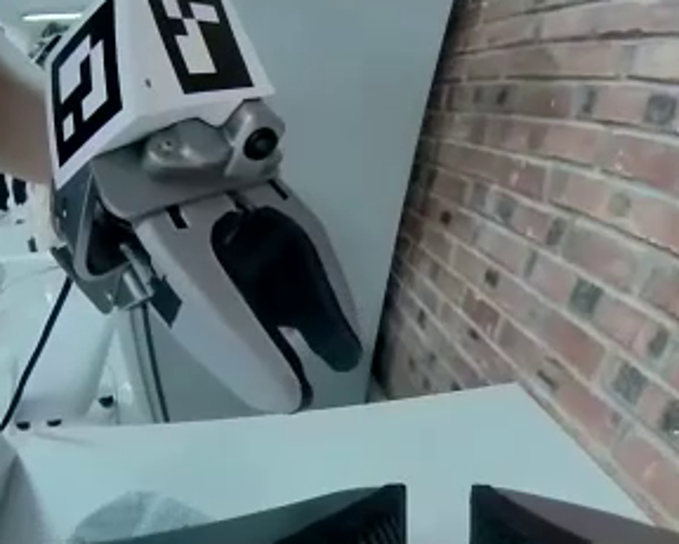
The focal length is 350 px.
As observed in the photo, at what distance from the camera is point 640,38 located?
0.28 meters

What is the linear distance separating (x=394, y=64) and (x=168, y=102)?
0.60 m

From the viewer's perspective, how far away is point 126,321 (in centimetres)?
63.9

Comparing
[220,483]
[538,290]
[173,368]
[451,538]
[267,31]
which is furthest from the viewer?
[173,368]

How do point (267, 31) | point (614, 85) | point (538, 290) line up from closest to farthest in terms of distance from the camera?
point (614, 85), point (538, 290), point (267, 31)

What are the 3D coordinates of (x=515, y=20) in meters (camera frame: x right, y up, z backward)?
(0.269, 0.444, -0.499)

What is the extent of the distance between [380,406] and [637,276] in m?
0.33

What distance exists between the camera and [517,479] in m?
0.30

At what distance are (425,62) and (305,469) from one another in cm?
68.3

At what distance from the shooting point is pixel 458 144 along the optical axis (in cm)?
66.0

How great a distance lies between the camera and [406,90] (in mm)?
635

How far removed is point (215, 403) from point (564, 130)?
2.732 feet

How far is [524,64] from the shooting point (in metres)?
0.48

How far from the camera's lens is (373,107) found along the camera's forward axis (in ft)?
2.09

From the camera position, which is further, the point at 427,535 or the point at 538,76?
the point at 538,76

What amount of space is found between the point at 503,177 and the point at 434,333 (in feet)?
1.14

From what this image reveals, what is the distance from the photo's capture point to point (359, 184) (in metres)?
0.69

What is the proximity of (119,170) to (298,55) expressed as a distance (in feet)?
1.81

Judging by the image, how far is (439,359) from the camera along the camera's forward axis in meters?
0.69

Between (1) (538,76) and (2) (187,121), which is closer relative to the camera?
(2) (187,121)

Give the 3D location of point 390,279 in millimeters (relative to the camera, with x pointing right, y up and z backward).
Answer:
(135, -18, -961)

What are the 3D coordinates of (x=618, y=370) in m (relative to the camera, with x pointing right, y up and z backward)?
(0.304, -0.107, -0.303)

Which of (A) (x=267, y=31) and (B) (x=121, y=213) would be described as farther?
(A) (x=267, y=31)
